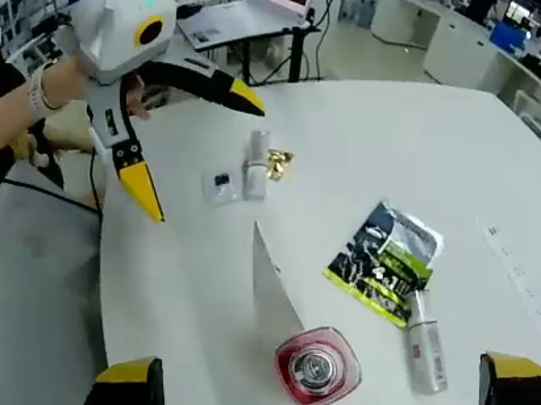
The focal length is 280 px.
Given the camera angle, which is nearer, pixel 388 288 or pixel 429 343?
pixel 429 343

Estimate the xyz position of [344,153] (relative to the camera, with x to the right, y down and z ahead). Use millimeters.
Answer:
(122, -86, 457)

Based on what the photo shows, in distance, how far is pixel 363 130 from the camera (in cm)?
50.1

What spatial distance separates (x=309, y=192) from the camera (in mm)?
402

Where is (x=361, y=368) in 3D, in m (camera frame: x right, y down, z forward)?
(0.092, 0.177, 0.247)

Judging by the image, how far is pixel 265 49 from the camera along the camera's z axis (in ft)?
6.578

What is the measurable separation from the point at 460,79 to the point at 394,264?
2.575 m

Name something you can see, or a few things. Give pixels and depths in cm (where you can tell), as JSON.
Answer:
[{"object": "small clear bottle", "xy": [425, 347]}, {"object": "round white bench", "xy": [458, 186], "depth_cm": 41.8}, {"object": "red-lidded jar", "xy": [316, 368], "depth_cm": 11.6}]

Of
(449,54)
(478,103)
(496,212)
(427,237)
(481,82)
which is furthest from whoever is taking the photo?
(449,54)

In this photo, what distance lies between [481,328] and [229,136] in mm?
498

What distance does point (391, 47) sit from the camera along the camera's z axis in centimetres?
283.7

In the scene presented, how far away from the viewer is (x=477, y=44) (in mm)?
1643

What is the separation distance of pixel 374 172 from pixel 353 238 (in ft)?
0.456

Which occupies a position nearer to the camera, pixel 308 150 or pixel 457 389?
pixel 457 389

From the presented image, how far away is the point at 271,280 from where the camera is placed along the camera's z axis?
13.4 centimetres

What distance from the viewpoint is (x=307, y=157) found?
449 mm

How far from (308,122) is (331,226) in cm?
23.5

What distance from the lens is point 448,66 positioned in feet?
6.741
